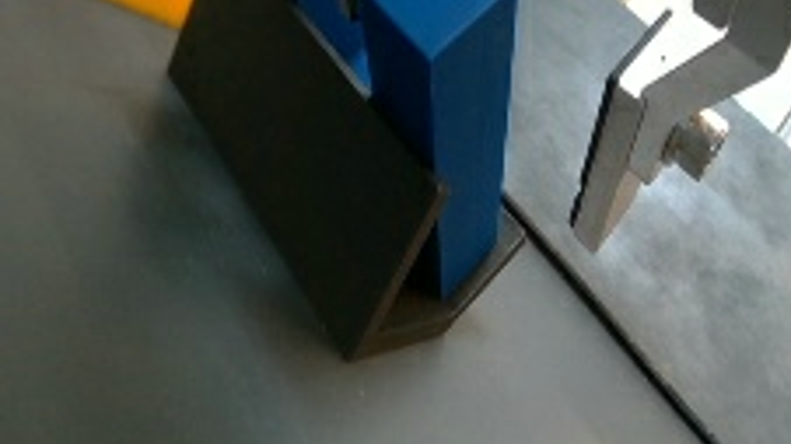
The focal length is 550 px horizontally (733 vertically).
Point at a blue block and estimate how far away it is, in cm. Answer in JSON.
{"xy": [435, 5], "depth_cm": 13.3}
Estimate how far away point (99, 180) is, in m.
0.15
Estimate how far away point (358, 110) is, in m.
0.16
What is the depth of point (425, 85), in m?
0.13
